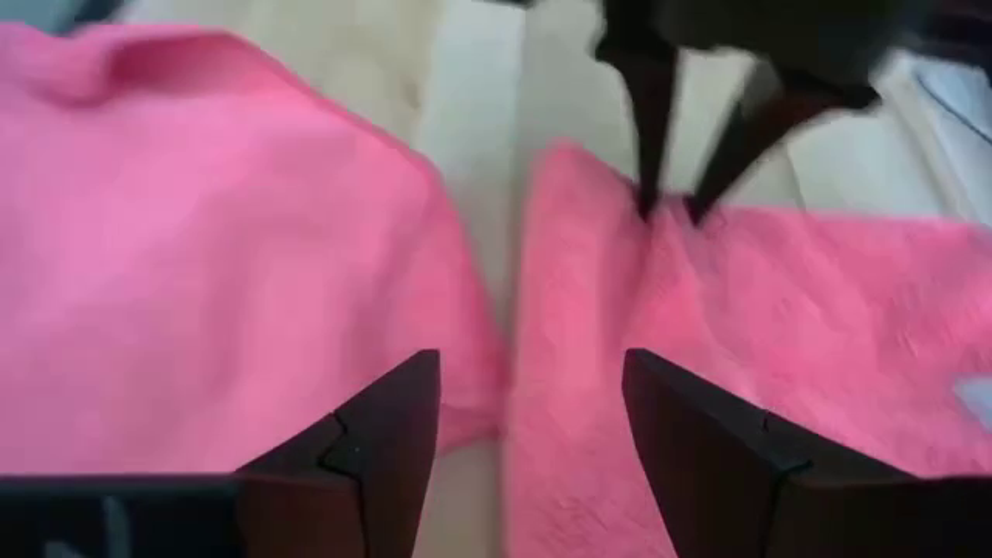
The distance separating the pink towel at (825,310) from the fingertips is 14.7 cm.
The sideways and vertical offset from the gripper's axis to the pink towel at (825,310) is 11.9 cm right and 2.3 cm down.
